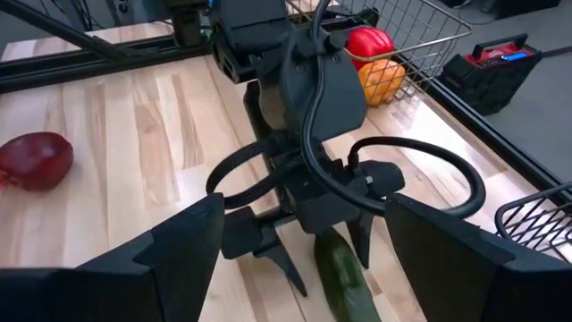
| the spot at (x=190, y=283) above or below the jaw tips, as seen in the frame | below |
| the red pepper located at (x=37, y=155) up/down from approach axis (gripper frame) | down 6.1 cm |
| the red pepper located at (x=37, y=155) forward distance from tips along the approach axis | 23.0 cm |
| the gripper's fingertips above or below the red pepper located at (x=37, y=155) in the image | below |
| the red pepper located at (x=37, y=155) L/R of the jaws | left |
